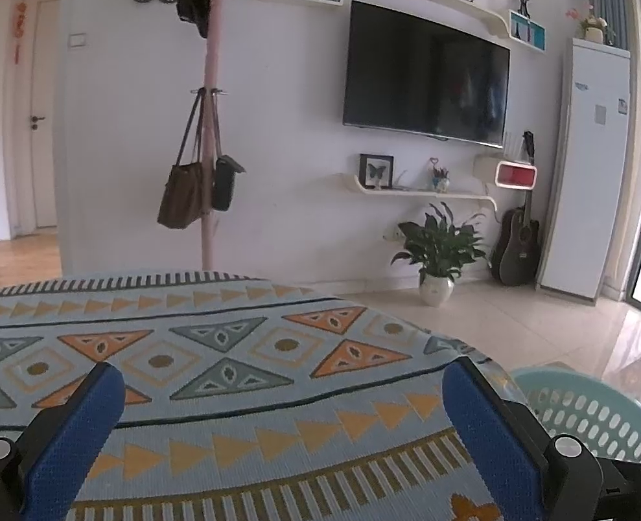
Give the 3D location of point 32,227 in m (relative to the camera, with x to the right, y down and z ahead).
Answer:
(-2.336, -0.263, 2.630)

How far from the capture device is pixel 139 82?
1425 millimetres

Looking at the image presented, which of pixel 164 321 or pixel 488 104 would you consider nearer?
pixel 164 321

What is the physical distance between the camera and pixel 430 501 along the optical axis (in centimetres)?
18.1

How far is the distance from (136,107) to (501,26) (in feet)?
6.58

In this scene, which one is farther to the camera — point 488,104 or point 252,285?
point 488,104

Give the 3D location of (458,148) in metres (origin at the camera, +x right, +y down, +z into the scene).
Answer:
(0.781, -0.618, 2.085)

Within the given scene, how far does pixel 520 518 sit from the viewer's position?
6.1 centimetres

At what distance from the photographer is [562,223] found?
2219 mm

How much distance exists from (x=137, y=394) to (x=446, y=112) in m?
2.06

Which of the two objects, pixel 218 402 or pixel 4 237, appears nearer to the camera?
pixel 218 402

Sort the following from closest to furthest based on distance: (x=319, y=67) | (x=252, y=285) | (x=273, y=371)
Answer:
(x=273, y=371)
(x=252, y=285)
(x=319, y=67)

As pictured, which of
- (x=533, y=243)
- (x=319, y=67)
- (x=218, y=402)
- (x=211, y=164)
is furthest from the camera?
(x=533, y=243)

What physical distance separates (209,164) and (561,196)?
208.6cm

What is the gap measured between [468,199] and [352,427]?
7.082ft

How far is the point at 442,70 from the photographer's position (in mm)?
1838

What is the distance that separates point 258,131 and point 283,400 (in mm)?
1588

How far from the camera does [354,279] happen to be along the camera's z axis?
211.0 centimetres

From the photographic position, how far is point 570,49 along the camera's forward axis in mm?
1904

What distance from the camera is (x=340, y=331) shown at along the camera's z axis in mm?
341

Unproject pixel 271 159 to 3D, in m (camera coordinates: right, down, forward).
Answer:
(-0.214, -0.455, 1.743)

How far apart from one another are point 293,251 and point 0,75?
256.3cm

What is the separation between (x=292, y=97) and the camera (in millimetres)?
1676
